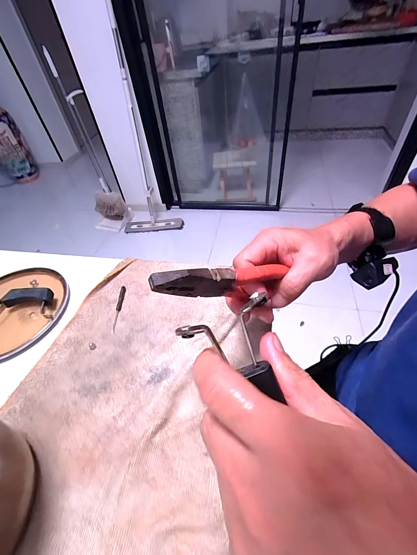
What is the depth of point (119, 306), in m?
0.384
